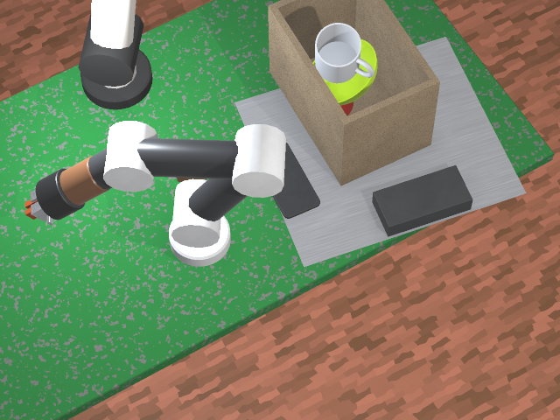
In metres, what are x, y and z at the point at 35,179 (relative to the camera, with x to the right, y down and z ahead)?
(-0.473, -0.058, 3.010)

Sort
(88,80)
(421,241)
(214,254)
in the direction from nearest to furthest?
1. (214,254)
2. (88,80)
3. (421,241)

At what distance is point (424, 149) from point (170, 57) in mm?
550

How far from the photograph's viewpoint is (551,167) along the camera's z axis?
381.9cm

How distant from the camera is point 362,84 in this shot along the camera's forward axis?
9.771 feet

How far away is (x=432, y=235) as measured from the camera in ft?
12.235

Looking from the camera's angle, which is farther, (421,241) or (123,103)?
(421,241)

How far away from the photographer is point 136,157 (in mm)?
2721

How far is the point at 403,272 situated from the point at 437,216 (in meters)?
0.750

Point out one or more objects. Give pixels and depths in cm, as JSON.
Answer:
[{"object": "mug", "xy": [339, 53], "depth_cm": 296.7}]

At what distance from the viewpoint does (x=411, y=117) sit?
9.542 ft

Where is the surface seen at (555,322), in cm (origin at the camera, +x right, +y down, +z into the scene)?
(63.9, 26.1, 361.6)

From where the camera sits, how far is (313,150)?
3.036 m

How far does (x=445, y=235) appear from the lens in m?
3.729

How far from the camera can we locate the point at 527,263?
369.1 cm

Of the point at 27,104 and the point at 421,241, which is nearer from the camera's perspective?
the point at 27,104

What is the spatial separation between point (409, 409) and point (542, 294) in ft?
1.411

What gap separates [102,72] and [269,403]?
936 millimetres
